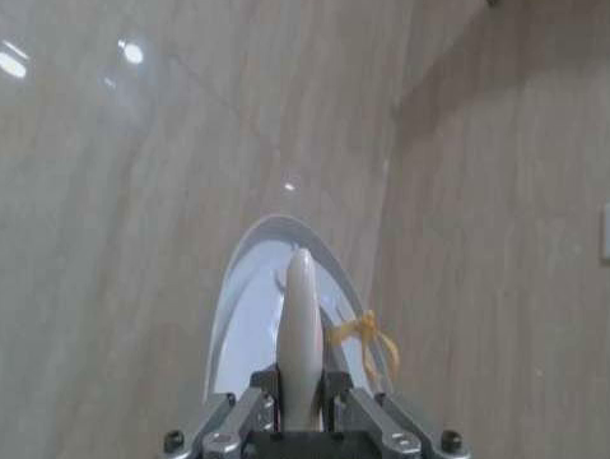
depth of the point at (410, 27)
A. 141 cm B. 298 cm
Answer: A
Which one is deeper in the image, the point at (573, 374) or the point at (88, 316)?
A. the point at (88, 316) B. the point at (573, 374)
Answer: B
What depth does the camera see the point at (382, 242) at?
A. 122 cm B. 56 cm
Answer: A
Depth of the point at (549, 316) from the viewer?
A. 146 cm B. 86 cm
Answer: B
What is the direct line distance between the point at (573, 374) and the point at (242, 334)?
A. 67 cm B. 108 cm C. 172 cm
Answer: A
